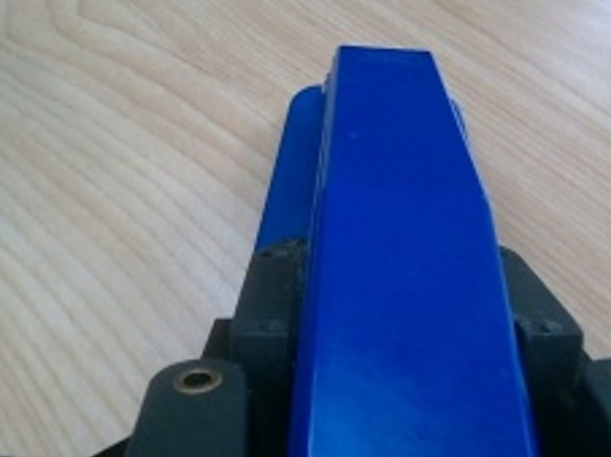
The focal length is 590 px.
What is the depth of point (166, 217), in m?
0.15
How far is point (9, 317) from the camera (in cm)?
13.1
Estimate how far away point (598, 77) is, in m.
0.19
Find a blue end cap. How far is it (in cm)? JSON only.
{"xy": [412, 455], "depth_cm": 6.1}
